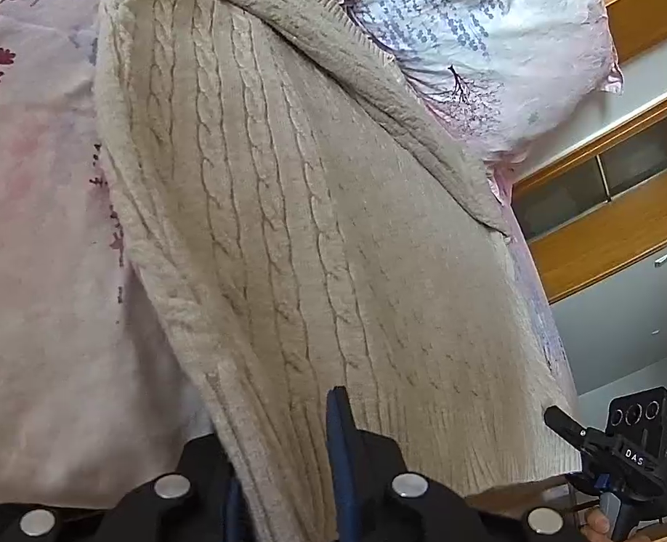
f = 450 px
which farther the spot at x=57, y=107 vs the spot at x=313, y=274	The spot at x=313, y=274
the spot at x=538, y=166 camera range	95.7 cm
distance between the spot at x=535, y=535 and the spot at x=538, y=166	104.4 cm
distance camera to the spot at x=318, y=218	18.0 cm
